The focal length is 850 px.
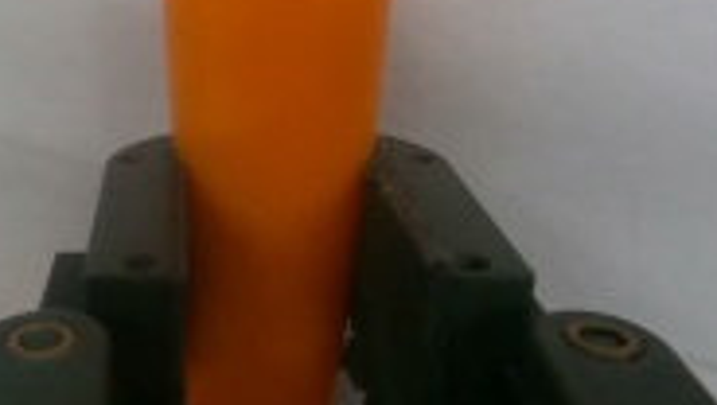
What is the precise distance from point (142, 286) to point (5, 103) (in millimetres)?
61

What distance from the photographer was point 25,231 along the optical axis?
4.76 inches

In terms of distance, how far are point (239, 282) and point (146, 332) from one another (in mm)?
19

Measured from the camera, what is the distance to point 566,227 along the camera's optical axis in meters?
0.123

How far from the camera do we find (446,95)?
119mm

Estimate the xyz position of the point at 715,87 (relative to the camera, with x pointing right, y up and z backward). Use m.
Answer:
(0.045, 0.015, -0.120)

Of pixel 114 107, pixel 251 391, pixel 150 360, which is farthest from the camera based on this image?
pixel 114 107

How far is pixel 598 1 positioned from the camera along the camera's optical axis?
0.117 m

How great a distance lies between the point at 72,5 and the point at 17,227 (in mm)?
34

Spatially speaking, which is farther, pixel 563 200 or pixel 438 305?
pixel 563 200

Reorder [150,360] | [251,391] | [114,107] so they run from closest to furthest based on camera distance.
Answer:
1. [150,360]
2. [251,391]
3. [114,107]

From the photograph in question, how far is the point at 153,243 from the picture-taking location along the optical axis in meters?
0.076

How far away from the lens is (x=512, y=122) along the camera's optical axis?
120 mm

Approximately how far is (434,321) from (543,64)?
0.054 metres

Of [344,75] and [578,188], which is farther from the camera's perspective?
[578,188]

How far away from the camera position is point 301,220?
8.9 centimetres

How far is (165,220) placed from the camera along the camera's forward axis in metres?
0.080

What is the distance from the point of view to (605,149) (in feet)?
0.397

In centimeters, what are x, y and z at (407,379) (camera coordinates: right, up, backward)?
(0.4, -1.6, -8.2)

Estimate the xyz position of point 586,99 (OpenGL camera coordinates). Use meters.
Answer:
(0.029, 0.014, -0.120)

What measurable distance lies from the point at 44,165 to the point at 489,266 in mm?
72
